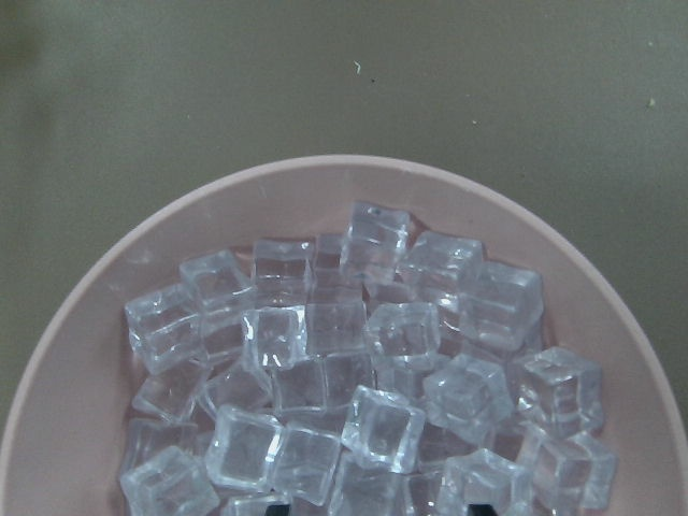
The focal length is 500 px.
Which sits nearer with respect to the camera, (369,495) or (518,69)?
(369,495)

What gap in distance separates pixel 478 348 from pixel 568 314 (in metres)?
0.032

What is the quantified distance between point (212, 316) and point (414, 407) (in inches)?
3.27

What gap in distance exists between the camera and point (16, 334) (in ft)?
0.833

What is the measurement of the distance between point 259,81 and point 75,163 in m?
0.109

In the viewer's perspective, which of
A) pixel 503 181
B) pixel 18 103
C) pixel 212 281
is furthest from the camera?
pixel 18 103

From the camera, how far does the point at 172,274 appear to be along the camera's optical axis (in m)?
0.191

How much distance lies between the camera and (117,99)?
10.84 inches

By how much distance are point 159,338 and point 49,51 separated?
7.99 inches

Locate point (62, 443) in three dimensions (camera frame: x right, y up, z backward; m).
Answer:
(-0.094, -0.061, -0.166)

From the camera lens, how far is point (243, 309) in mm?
194

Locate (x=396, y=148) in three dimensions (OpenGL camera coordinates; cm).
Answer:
(2.7, 5.9, -26.1)

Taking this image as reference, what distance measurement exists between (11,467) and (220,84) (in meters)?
0.204

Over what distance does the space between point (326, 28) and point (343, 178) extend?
0.148m

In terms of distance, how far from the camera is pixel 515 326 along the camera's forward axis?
0.169 metres

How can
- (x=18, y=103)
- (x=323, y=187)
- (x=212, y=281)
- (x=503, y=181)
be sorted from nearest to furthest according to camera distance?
1. (x=323, y=187)
2. (x=212, y=281)
3. (x=503, y=181)
4. (x=18, y=103)

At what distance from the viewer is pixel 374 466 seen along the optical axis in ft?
0.582

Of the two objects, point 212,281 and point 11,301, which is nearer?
point 212,281

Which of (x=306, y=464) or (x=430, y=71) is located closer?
(x=306, y=464)

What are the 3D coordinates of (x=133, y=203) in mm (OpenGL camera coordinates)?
(-111, 30, -264)

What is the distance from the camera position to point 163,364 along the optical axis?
0.185m

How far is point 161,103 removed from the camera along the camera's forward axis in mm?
273

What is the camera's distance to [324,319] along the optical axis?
0.637 feet
